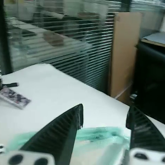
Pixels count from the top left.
real length of the small printed card seen at <12, 94>? Roughly is fine. Tell me briefly.
=> I make the small printed card seen at <12, 94> about 0.09m.
